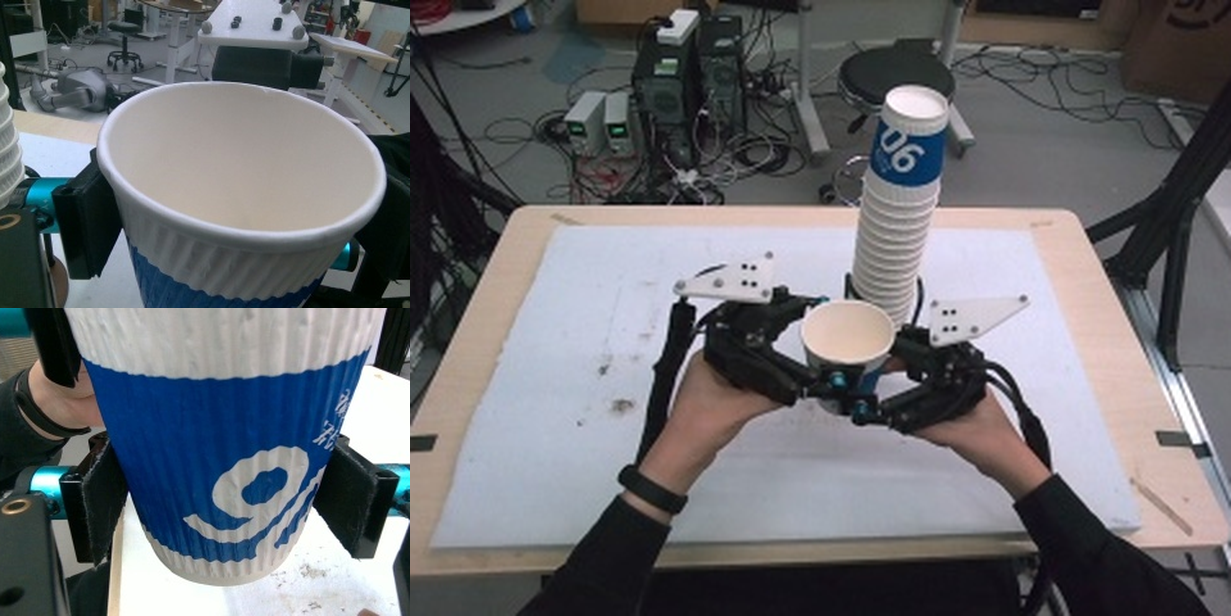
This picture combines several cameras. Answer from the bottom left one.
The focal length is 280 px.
**Question:** Report the depth value at pixel (48,358). [millimetres]
**Answer:** 66 millimeters

**Question:** From this vantage point, how far off is pixel (123,557)? [millimetres]
**Answer:** 291 millimeters

**Question:** If you stretched a string from pixel (48,358) straight to pixel (305,403), how long would it be? [millimetres]
**Answer:** 62 millimeters

**Question:** Tell me the distance from the viewpoint to pixel (167,530). [millimetres]
**Answer:** 97 millimeters

**Question:** I want the depth gap: how far behind pixel (114,574) is pixel (90,589)? [millimetres]
**Answer:** 92 millimeters

**Question:** Tell me the distance between the camera and pixel (308,598). [millimetres]
**Answer:** 234 millimeters

**Question:** Find the depth of pixel (305,403). [millimetres]
**Answer:** 64 millimeters

**Question:** I need the actual distance from pixel (167,530) to pixel (123,557), not the on-screen one. [millimetres]
**Answer:** 221 millimeters

